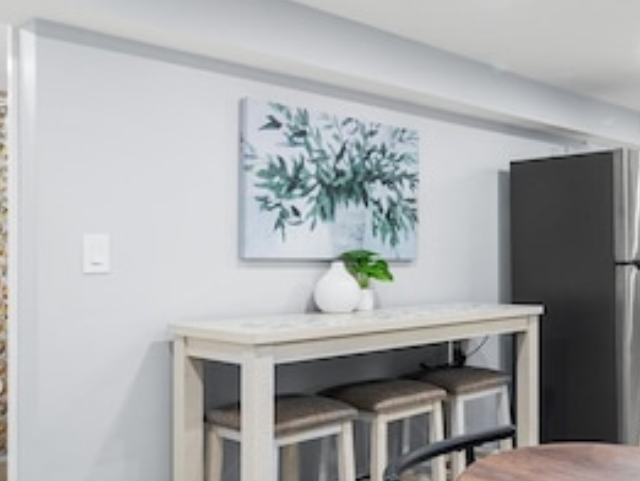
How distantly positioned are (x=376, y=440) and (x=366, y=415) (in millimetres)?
104

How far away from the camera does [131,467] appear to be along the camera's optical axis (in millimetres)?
2812

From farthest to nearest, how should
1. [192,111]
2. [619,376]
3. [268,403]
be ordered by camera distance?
1. [619,376]
2. [192,111]
3. [268,403]

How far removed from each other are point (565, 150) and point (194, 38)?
8.93 feet

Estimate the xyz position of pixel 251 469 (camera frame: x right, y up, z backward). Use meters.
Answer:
(-0.20, -0.73, -2.48)

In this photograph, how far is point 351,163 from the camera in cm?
344

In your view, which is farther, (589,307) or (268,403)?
(589,307)

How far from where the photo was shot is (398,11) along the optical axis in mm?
3056

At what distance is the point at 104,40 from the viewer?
2811mm

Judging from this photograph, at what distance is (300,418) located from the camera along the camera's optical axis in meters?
2.70

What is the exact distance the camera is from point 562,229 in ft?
12.7

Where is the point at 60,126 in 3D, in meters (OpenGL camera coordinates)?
(-0.80, 0.36, -2.72)

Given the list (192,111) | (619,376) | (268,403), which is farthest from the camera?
(619,376)

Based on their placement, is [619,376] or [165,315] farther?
[619,376]

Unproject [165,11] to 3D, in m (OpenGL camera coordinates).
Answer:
(-0.48, 0.75, -2.71)

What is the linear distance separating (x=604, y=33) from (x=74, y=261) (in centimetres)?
230

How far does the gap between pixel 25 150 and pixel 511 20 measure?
1863mm

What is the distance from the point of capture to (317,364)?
3318 millimetres

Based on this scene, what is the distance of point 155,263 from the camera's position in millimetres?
2891

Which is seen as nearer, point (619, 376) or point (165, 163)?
point (165, 163)

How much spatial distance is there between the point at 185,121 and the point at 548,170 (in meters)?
1.96

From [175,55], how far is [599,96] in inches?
106

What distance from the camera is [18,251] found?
2.68 metres
